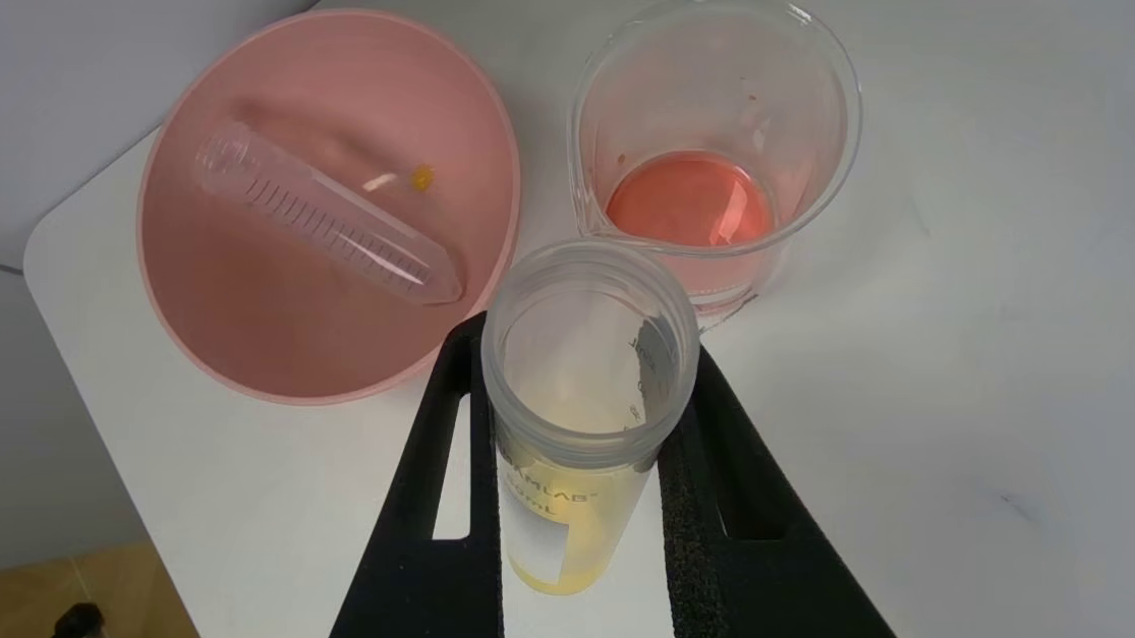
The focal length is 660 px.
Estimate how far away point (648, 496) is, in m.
0.276
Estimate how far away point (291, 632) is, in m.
0.300
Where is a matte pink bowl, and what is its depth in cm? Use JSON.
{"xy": [287, 327], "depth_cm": 28.8}
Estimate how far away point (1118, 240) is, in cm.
25.4
